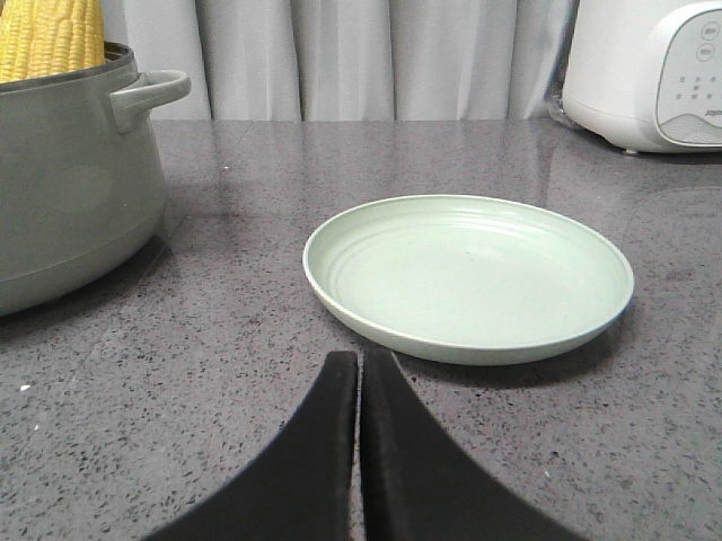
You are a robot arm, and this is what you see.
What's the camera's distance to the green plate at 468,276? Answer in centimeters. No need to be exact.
About 37 centimeters from the camera.
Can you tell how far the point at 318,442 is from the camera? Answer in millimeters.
It's roughly 81 millimeters from the lens.
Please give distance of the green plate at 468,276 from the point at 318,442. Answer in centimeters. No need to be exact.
I'd say 30 centimeters.
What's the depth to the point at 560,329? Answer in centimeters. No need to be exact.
Estimated at 31 centimeters.
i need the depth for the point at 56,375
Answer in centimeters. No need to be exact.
The point at 56,375 sits about 29 centimeters away.
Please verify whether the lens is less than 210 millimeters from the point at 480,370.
no
